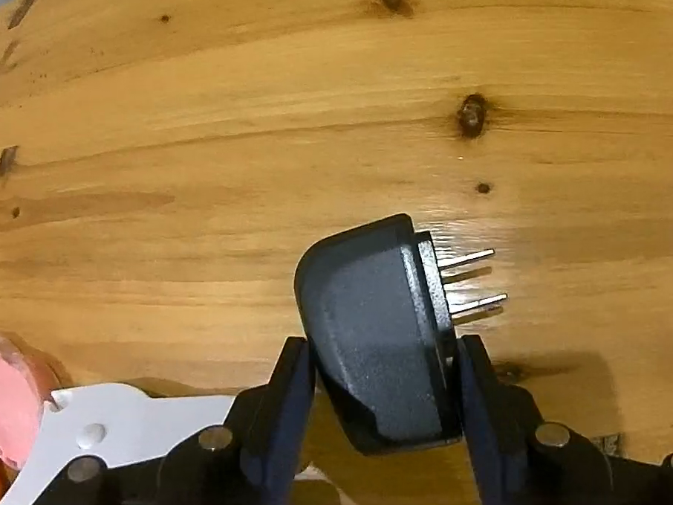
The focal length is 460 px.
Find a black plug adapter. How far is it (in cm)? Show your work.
Position in the image: (371, 297)
Edges: (378, 221), (444, 443)
Size in pixels = sqrt((444 - 378)^2 + (443 - 221)^2) = 232 px
Actual size: about 5.9 cm
Distance from the camera = focal length * actual size / size in pixels = 460 * 5.9 / 232 = 11.7 cm
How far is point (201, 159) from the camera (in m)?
0.158
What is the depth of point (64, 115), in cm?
17.9
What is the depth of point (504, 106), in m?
0.147
